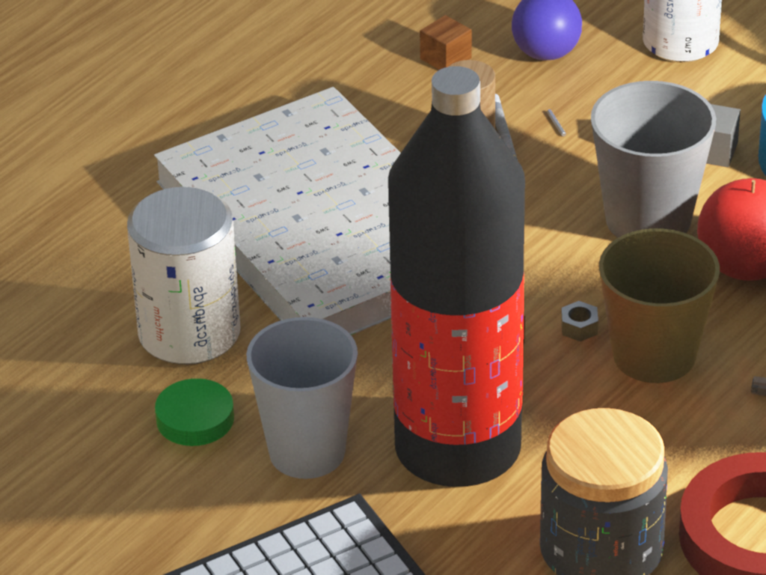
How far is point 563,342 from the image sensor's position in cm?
208.6

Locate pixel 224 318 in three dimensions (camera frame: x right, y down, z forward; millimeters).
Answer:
(-112, 22, 2060)

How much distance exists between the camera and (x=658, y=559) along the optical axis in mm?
1906

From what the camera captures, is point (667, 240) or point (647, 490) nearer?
point (647, 490)

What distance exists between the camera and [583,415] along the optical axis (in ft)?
6.192

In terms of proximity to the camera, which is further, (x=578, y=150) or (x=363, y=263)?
(x=578, y=150)

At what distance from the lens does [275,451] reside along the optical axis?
197.6 centimetres

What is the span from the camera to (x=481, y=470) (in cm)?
196.9

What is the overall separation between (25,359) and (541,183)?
42.5 cm

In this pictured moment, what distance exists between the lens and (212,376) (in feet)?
6.779

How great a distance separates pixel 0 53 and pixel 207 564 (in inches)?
24.79

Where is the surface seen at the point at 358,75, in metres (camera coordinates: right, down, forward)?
(-0.020, -0.170, 2.336)

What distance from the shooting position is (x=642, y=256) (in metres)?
2.058

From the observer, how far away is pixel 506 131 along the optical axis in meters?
2.262

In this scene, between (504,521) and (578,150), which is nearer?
(504,521)

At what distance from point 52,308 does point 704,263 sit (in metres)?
0.477

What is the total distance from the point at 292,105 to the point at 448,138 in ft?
1.529

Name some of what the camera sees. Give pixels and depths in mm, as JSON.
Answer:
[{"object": "jar", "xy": [603, 495], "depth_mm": 1841}, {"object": "nut", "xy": [580, 314], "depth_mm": 2099}]
